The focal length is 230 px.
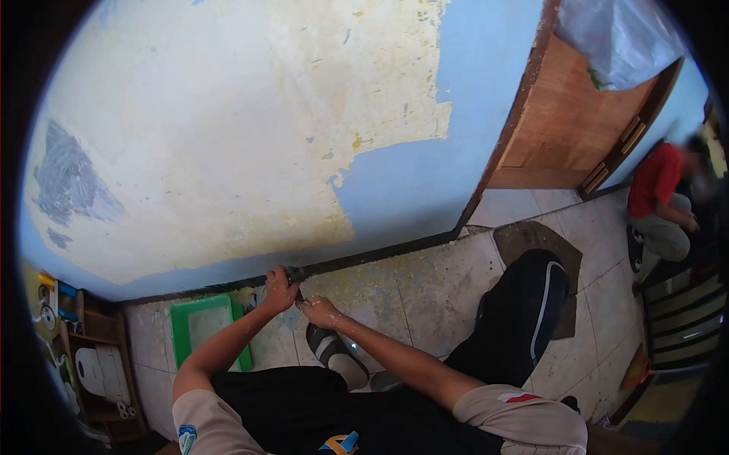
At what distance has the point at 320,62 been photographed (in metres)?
0.194

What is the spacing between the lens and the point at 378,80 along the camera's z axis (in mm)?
232

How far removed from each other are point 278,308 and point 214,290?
529 millimetres

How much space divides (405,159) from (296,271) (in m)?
0.400

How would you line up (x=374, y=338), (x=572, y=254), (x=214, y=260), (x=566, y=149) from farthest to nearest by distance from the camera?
(x=572, y=254) → (x=566, y=149) → (x=214, y=260) → (x=374, y=338)

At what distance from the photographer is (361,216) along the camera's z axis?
51.6 centimetres

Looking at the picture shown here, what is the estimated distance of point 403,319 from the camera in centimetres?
74.9

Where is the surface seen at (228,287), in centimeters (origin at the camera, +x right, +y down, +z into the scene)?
(-61.6, 24.2, 79.7)

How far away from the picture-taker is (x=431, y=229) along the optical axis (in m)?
0.698

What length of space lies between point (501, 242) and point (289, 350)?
89.8 centimetres

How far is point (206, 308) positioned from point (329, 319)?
0.618m

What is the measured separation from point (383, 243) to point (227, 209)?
1.480ft

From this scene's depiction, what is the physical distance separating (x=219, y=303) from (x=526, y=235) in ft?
4.110

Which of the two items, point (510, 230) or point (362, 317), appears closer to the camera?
point (362, 317)

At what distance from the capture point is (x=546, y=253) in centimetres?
32.9

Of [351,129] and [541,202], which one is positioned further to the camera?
[541,202]

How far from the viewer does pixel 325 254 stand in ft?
2.254

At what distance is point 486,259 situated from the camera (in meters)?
0.813

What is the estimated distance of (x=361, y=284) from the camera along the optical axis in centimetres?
80.0

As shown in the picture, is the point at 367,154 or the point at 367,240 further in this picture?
the point at 367,240

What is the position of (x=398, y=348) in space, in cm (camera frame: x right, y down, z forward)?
(4.2, 24.5, 43.5)

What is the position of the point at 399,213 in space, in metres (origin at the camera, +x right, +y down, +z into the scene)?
(0.051, -0.036, 0.551)

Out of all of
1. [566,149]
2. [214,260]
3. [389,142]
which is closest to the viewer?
[389,142]
